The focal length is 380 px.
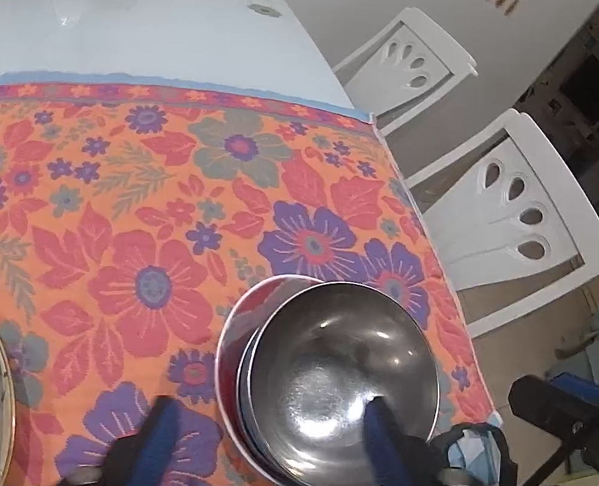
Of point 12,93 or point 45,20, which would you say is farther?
point 45,20

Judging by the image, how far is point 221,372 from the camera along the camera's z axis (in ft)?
0.645

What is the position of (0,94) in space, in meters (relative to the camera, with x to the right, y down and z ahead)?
(-0.364, -0.212, 0.337)

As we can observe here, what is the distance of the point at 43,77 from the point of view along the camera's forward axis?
1.248 feet

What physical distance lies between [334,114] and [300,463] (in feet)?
1.649

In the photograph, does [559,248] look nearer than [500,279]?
Yes

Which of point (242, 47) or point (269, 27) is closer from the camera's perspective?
point (242, 47)

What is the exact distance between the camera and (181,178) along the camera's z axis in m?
0.362

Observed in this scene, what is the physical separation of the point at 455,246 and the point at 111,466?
718 millimetres

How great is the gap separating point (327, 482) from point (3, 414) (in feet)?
0.636

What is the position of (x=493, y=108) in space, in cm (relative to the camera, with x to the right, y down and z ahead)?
(86.5, -63.1, 145.4)

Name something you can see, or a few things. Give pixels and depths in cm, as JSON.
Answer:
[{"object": "floral cloth", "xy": [125, 241], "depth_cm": 29.5}, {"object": "bowls", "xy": [342, 388], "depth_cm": 20.4}]

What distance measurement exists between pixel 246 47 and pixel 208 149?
34.3 centimetres

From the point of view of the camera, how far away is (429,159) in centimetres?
167.1

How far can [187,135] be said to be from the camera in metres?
0.404

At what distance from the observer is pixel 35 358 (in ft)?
0.686

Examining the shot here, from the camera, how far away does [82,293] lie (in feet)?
0.833

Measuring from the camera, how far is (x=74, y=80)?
1.300 feet
